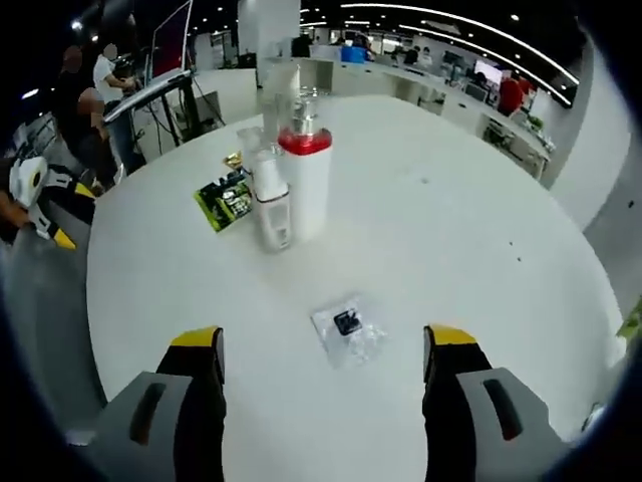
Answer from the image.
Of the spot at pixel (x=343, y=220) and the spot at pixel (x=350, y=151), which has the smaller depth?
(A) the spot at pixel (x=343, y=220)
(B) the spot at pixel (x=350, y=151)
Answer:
(A)
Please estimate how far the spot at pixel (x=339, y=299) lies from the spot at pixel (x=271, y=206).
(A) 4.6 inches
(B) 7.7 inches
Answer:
(A)
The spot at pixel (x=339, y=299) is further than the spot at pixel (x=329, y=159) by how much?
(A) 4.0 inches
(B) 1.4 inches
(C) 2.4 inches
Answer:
(B)
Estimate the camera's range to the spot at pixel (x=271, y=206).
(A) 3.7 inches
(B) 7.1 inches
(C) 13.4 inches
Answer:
(B)
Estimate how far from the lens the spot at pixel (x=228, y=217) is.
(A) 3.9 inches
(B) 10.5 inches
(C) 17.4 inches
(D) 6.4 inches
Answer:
(B)
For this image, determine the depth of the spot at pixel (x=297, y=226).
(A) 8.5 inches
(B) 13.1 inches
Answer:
(A)
